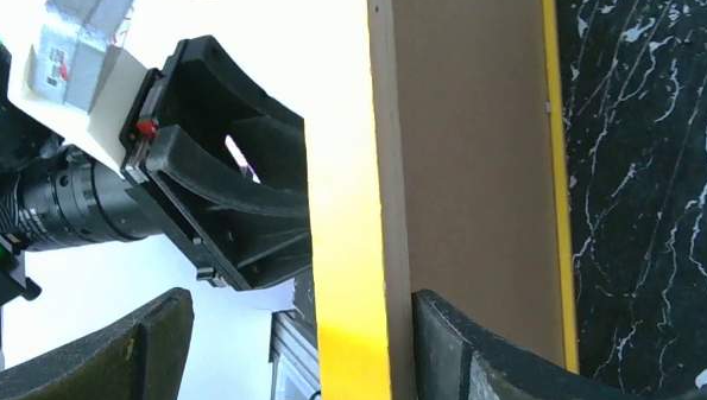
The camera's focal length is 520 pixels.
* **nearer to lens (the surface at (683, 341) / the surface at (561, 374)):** The surface at (561, 374)
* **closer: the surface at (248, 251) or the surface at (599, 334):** The surface at (248, 251)
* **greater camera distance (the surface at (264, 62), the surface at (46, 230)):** The surface at (264, 62)
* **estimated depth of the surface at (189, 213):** 220mm
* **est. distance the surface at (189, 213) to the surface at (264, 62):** 469mm
